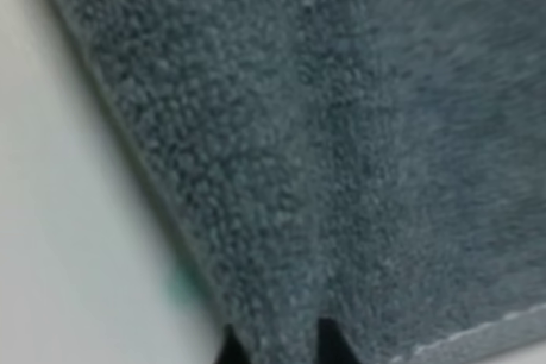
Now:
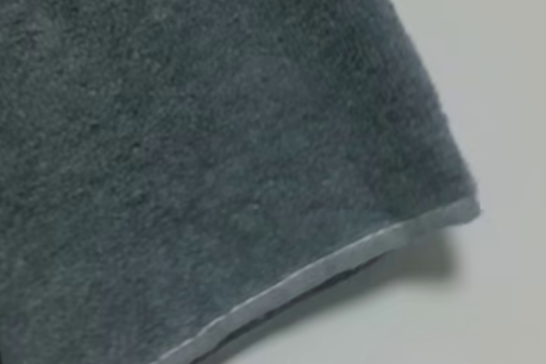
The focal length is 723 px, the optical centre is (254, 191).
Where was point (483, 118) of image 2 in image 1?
out of view
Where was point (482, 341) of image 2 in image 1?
out of view
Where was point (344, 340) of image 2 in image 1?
out of view
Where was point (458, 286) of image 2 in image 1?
out of view
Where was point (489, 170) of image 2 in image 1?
out of view
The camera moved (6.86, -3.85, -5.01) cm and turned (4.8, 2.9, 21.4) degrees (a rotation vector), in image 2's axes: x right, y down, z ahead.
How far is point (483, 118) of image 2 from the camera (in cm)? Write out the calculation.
Same point in image 1: out of view, so can't triangulate
Depth by eye ≈ 20.2 cm
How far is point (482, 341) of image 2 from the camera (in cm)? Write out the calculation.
Same point in image 1: out of view, so can't triangulate
Depth by eye ≈ 19.9 cm
